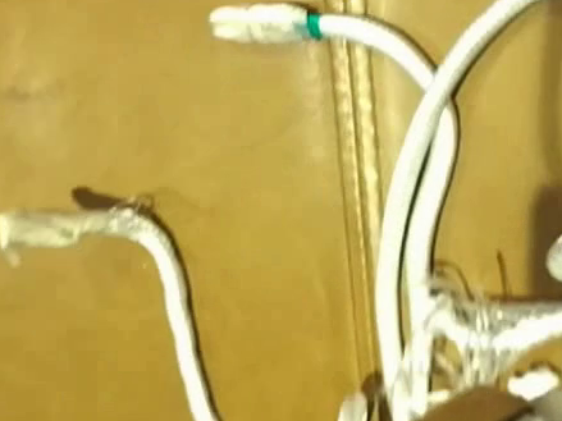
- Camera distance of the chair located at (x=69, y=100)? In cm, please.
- about 31.1 centimetres
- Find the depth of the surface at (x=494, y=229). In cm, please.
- about 25.4 centimetres
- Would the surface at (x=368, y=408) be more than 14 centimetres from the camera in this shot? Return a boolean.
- true
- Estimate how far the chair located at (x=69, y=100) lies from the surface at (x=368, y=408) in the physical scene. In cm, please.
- about 13.2 centimetres
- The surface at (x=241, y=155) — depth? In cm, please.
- about 28.9 centimetres
